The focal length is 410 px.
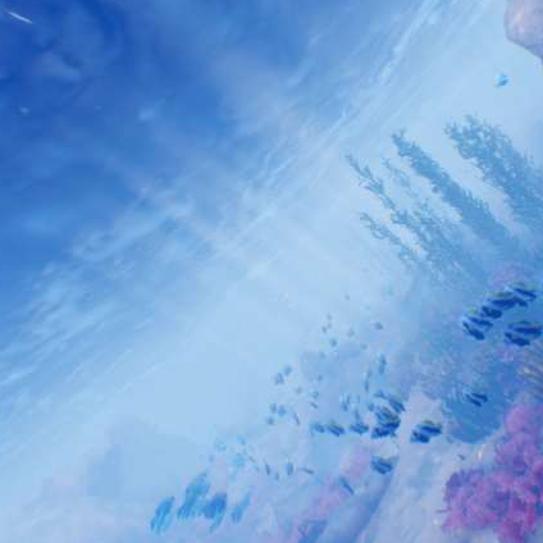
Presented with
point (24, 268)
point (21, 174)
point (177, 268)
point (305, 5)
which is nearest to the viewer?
point (21, 174)

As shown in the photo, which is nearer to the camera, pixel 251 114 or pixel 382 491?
pixel 382 491

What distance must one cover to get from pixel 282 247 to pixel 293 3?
138ft

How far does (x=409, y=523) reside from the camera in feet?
35.9

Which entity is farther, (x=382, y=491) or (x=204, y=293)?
(x=204, y=293)

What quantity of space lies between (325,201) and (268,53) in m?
37.3

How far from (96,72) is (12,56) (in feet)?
6.12

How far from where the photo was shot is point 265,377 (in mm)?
53255

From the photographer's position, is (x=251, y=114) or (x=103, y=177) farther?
(x=251, y=114)

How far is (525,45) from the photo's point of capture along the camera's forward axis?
10385 millimetres

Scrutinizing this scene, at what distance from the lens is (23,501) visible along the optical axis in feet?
101

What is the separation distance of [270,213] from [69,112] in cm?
2387

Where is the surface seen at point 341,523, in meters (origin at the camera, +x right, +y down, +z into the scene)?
(2.13, 7.16, 12.78)

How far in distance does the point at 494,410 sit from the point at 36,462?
155 feet

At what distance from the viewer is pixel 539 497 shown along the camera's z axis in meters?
7.17

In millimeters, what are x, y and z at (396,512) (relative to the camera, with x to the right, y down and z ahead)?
(3471, 6438, 11739)

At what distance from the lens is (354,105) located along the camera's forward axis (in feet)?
84.4

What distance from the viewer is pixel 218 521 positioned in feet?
42.5

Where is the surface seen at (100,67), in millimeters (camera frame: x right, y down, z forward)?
(-3849, -4698, 9304)

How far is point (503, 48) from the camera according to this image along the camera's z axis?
60.7 meters

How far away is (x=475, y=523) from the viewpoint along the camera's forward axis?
859 centimetres

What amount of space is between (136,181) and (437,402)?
1305cm

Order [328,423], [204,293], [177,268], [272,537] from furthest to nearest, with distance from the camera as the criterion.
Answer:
[204,293] → [177,268] → [272,537] → [328,423]
